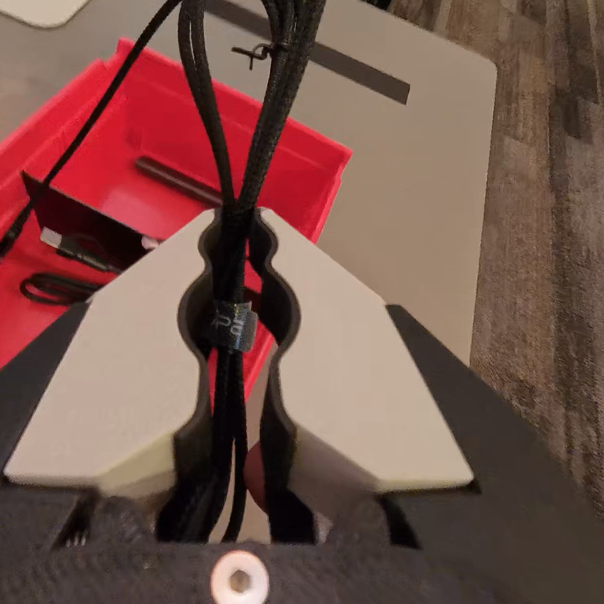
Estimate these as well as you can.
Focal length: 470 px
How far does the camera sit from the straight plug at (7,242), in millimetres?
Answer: 296 mm
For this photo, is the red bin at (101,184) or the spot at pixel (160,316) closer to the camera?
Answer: the spot at pixel (160,316)
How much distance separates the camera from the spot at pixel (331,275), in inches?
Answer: 4.1 in
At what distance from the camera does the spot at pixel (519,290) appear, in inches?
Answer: 60.4 in
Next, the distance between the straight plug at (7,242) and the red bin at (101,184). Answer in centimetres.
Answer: 12.3 cm
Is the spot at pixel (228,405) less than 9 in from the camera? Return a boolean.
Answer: true
